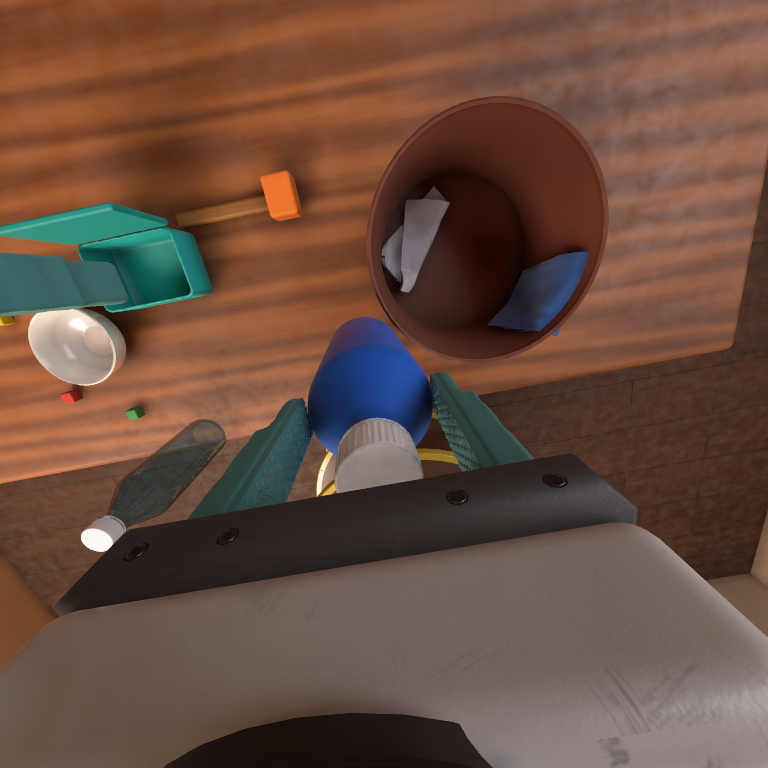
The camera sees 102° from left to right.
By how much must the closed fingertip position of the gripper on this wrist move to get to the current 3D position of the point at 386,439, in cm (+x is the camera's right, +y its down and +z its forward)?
(0.9, 0.8, -7.1)

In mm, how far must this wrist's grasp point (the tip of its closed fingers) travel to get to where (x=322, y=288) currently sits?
357

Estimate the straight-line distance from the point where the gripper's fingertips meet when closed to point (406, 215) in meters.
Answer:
0.367

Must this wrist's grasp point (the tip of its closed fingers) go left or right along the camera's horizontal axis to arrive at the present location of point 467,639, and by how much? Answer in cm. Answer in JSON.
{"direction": "right", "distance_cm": 1.9}

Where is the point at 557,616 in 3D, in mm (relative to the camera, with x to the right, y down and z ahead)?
(23, 31, 41)

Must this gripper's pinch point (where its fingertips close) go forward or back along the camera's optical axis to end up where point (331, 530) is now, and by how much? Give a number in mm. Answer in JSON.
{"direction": "back", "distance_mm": 122}

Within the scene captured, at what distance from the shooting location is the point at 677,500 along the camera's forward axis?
5.170 ft

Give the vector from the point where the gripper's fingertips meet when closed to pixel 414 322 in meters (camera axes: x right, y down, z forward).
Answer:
(0.055, -0.105, 0.282)

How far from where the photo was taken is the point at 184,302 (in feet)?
1.612

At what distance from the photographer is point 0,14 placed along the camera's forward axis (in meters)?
0.376

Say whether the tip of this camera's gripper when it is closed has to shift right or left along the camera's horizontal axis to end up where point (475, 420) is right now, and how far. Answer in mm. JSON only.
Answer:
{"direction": "right", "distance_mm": 43}

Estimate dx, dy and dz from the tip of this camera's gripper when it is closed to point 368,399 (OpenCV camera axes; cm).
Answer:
(0.1, -0.5, -3.6)

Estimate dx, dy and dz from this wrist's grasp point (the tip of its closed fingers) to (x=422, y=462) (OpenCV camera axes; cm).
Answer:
(9.3, 16.0, 49.4)

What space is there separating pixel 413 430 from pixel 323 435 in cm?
4.9

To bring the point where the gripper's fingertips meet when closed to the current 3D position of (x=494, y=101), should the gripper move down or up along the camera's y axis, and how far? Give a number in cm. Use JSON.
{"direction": "up", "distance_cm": 27.6}

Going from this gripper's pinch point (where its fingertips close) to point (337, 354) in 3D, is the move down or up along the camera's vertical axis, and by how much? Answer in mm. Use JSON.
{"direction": "up", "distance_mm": 29}

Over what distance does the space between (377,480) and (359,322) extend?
18.5cm

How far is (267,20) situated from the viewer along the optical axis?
384mm

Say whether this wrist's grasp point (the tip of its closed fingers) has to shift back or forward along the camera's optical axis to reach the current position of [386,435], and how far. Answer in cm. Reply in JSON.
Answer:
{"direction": "back", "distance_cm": 6.8}

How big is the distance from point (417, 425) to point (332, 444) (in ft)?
0.153
